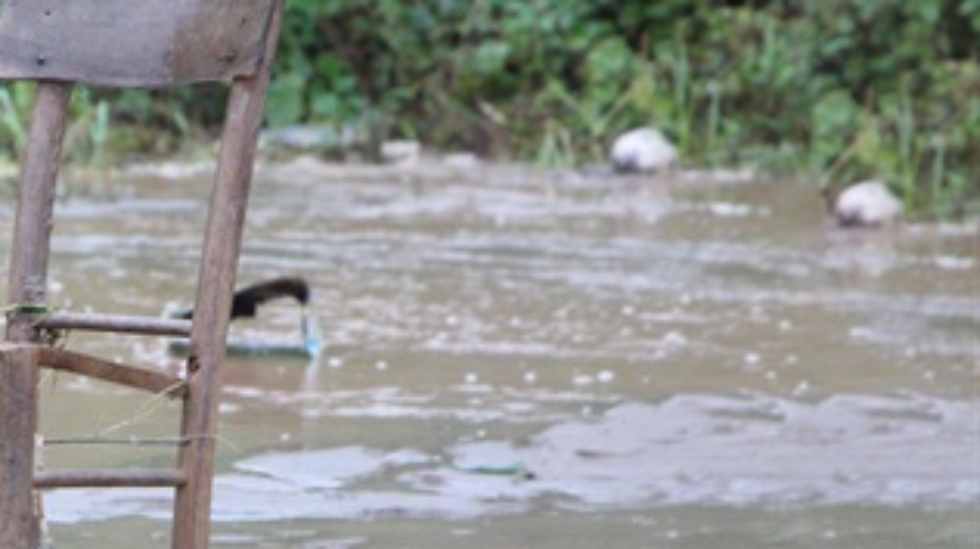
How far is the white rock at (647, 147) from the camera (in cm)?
2901.6
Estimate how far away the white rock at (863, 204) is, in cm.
2451.6
